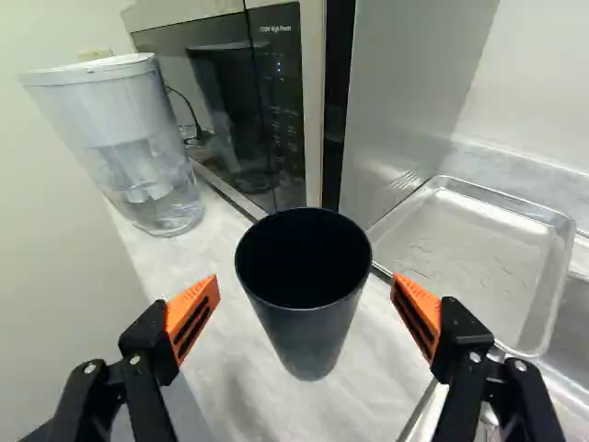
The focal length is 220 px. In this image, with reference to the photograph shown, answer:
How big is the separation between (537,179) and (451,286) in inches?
11.31

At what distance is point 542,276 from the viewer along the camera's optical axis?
28.7 cm

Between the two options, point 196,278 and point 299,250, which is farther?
point 196,278

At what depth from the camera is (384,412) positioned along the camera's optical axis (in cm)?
19.8

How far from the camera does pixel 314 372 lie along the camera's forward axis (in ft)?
0.65

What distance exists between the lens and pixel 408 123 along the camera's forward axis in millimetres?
267

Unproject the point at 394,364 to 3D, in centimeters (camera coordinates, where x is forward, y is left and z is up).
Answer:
(22.7, -9.7, -14.2)

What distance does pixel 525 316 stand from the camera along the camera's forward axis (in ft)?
0.82

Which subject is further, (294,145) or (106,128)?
(106,128)

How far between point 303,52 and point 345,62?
0.03 metres

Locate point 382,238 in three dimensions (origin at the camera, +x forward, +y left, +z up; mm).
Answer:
(364, -134, -14)

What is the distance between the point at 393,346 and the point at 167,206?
384 millimetres

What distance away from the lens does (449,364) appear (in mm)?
108

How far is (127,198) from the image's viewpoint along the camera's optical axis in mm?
331

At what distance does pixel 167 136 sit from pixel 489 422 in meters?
0.49

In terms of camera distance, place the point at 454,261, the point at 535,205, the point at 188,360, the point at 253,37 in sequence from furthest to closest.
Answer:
the point at 535,205
the point at 454,261
the point at 188,360
the point at 253,37

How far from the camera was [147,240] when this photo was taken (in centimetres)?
38.5
